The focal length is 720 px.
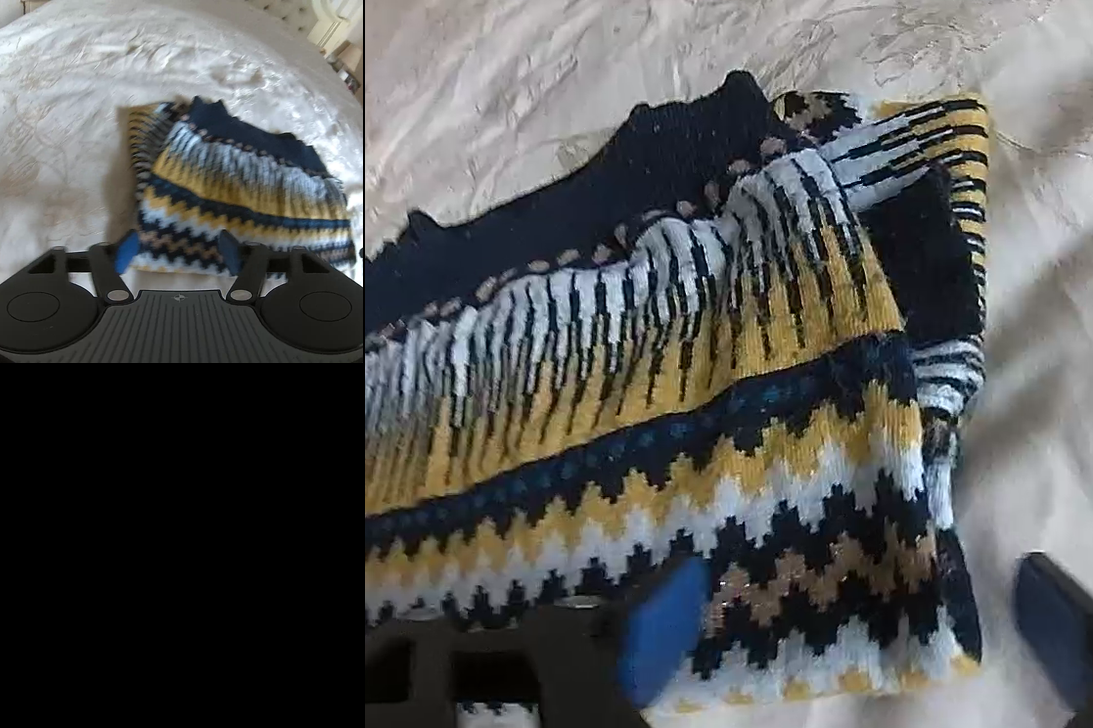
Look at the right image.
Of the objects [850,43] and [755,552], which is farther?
[850,43]

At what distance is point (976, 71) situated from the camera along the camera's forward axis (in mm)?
265

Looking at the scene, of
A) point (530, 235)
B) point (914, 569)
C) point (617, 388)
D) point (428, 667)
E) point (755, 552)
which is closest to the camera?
point (428, 667)

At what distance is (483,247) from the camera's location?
36.9 cm

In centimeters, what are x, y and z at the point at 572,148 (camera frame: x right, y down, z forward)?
(-8.9, -11.8, 38.8)

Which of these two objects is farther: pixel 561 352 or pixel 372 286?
pixel 372 286

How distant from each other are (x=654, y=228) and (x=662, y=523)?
11.6 centimetres

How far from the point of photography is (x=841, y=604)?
0.601 ft

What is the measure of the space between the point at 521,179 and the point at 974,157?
0.261 metres

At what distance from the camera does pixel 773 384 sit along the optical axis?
21.5cm

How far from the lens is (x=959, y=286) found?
21.2cm

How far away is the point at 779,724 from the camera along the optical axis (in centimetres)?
17.9

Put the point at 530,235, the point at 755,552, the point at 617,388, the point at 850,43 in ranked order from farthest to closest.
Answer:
the point at 530,235, the point at 850,43, the point at 617,388, the point at 755,552

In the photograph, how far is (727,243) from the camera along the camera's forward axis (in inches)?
10.37

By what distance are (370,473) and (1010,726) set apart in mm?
284

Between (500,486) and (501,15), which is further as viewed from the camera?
(501,15)

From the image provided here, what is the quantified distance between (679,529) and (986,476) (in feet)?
0.294

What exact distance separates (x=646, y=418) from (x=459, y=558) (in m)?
0.094

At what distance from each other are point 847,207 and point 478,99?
376mm

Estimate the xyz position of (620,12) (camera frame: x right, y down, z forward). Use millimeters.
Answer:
(-80, -232, 447)

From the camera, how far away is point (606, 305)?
274mm

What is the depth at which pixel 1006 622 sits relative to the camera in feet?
0.547

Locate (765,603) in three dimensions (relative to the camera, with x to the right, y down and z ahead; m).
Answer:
(0.009, 0.065, 0.193)
